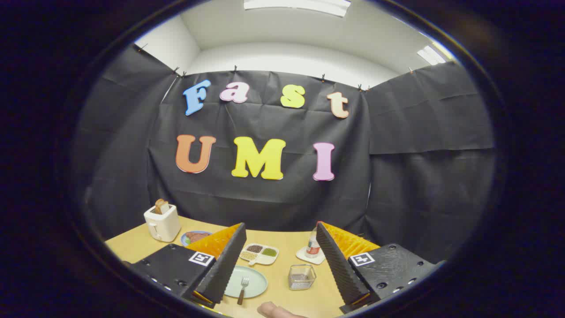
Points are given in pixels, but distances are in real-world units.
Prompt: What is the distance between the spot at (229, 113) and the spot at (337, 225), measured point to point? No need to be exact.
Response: 49 inches.

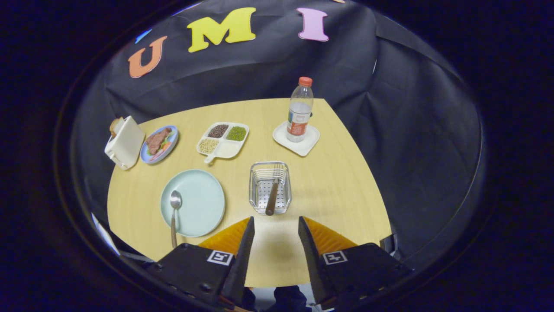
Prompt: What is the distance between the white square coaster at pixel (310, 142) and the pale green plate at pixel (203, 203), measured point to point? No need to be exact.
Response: 15 inches.

